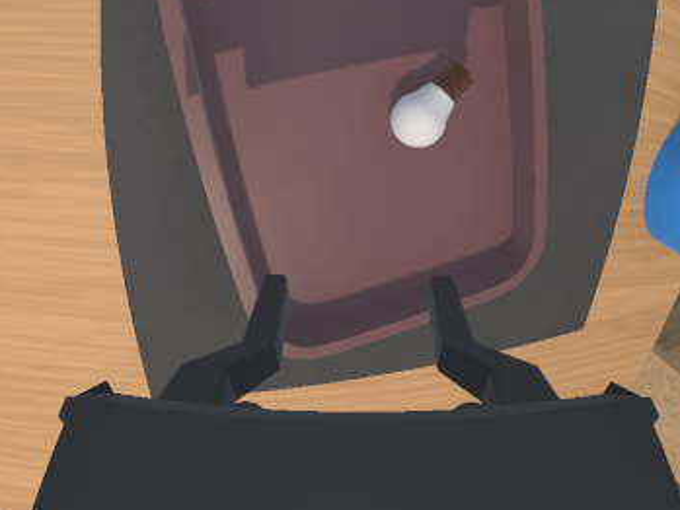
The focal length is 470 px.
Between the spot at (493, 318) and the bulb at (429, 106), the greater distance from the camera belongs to the spot at (493, 318).
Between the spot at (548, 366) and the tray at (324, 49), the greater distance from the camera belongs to the spot at (548, 366).
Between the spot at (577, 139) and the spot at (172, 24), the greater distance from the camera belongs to the spot at (577, 139).
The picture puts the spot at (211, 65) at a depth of 17.0 centimeters.
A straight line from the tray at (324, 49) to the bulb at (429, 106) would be 4.9 centimeters long.
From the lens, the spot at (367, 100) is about 19.3 centimeters away.
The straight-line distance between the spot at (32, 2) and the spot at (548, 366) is 37.9 centimeters.
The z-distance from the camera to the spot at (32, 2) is 14.1 centimeters.
